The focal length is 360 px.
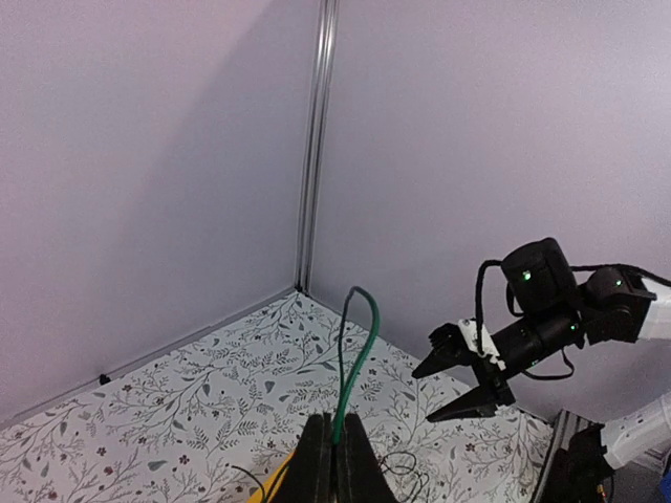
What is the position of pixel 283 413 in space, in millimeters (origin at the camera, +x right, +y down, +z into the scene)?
(-84, 290, 572)

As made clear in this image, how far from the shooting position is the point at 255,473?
0.458 metres

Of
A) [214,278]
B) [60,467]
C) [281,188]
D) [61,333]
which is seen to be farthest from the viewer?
[281,188]

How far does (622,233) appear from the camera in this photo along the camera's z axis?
0.463m

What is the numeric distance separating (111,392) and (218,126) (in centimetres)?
53.6

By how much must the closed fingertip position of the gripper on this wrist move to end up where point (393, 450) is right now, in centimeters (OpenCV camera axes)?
(10.2, 28.6, 43.0)

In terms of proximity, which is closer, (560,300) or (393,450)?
(560,300)

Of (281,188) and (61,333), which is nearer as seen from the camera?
(61,333)

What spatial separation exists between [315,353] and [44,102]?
2.199 ft

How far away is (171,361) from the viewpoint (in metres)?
0.643

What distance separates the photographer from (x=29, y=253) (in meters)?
0.412

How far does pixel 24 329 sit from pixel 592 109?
3.270ft

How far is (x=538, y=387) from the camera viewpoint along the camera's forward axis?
63.0 centimetres

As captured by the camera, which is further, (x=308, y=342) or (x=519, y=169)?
(x=308, y=342)

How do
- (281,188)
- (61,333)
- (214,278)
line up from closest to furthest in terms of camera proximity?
1. (61,333)
2. (214,278)
3. (281,188)

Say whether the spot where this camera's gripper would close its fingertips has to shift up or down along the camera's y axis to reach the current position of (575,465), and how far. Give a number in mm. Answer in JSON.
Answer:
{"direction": "down", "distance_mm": 264}

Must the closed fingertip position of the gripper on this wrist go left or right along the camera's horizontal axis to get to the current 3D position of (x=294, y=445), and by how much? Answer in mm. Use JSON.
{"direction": "left", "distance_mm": 62}

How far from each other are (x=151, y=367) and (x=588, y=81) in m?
0.938

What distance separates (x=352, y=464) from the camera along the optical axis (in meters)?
0.066

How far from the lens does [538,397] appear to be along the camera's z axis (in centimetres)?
63.4

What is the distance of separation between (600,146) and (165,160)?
0.731 m

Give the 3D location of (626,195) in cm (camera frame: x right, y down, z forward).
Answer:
(48.1, -8.4, 44.4)

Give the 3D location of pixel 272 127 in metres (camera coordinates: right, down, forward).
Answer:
(-0.126, -0.251, 0.718)

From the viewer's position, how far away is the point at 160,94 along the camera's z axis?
1.655 ft

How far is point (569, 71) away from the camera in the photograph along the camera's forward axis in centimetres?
44.8

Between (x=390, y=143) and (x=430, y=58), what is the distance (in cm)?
19.4

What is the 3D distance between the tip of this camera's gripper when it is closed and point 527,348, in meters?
0.330
